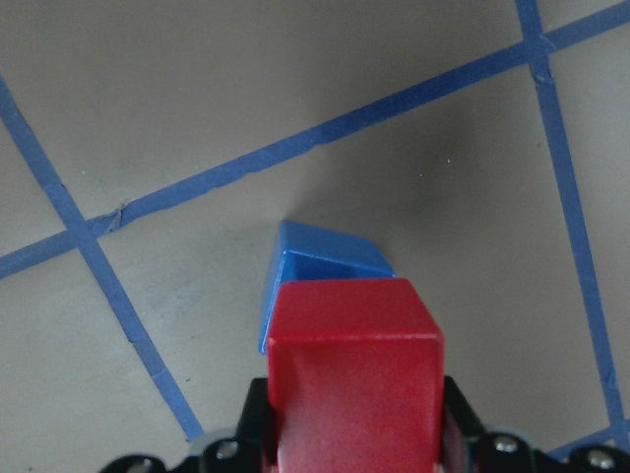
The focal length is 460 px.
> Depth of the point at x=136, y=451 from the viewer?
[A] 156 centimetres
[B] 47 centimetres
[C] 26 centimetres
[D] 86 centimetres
[C]
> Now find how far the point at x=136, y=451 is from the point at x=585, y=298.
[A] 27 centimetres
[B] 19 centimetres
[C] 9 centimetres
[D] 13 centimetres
[A]
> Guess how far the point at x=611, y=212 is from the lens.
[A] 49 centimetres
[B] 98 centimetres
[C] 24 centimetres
[C]
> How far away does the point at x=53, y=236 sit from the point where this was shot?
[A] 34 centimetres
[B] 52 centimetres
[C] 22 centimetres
[C]
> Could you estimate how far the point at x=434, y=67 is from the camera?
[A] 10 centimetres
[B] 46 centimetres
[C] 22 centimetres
[C]
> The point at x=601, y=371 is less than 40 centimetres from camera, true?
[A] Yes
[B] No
[A]
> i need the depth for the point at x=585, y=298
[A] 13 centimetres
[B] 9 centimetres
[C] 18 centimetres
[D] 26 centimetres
[D]
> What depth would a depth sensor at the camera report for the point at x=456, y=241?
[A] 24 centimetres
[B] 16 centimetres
[A]
